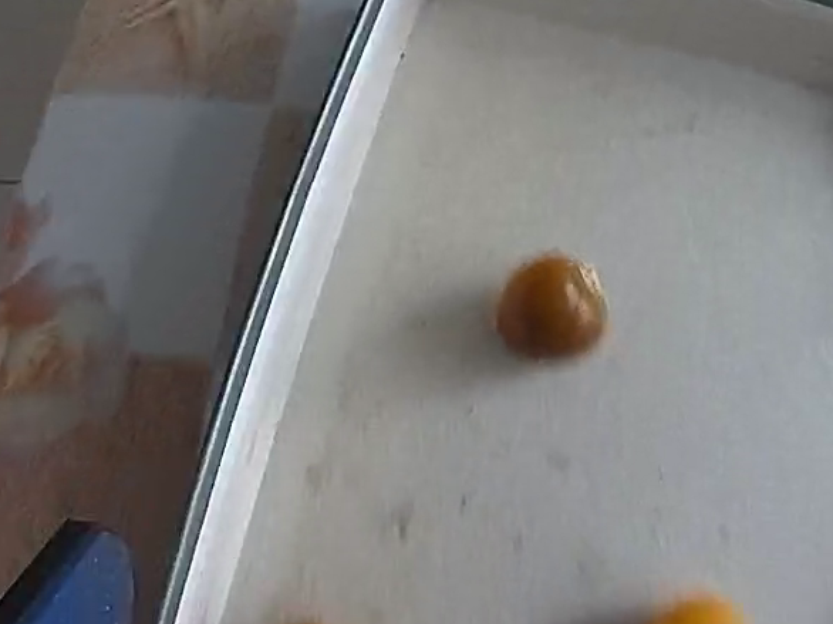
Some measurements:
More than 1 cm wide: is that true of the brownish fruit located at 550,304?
Yep.
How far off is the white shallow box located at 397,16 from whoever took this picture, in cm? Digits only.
19.3
